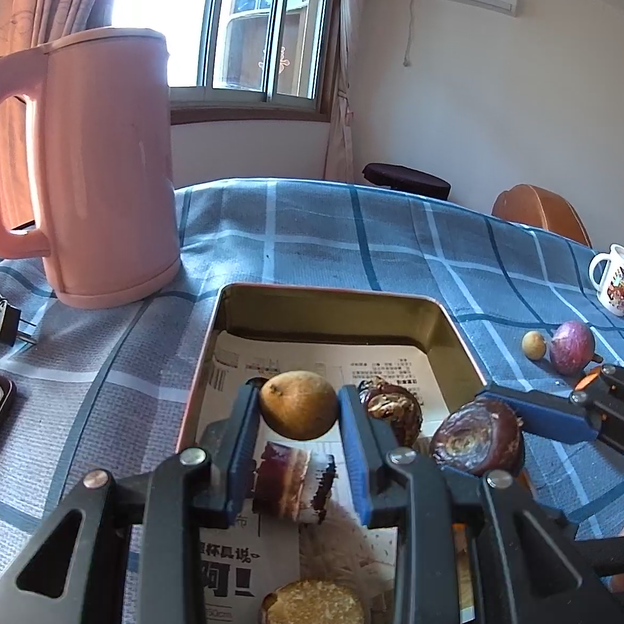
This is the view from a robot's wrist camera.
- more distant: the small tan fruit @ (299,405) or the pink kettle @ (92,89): pink kettle
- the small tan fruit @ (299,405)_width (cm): 2.7
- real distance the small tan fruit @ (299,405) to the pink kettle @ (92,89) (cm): 24.1
